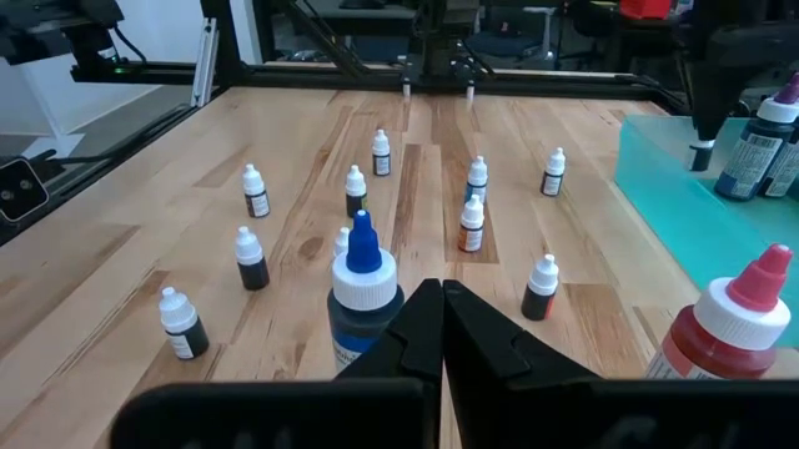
Would the pink bottle at (x=725, y=331) have to move leftward in the image to sit directly above or below the small white-capped bottle at (x=470, y=236)? yes
Suppose the pink bottle at (x=725, y=331) moved straight down the image without any sideways drift. Would it end up in the left half of the frame? no
If depth keying removed only the more distant of the blue-capped bottle at (x=367, y=297) and the blue bottle at (x=767, y=132), would the blue bottle at (x=767, y=132) disappear from the picture? yes
In a photo editor, should I drag the blue bottle at (x=767, y=132) right or left to bring it horizontally closer to the small white-capped bottle at (x=470, y=236)? left
For someone standing across from the camera and looking straight back at it, is the blue-capped bottle at (x=367, y=297) to the right or left of the blue bottle at (x=767, y=132)? right
In a depth image where larger numbers mean farther from the camera, which would have the smaller value, the small white-capped bottle at (x=470, y=236) or the blue-capped bottle at (x=367, y=297)? the blue-capped bottle
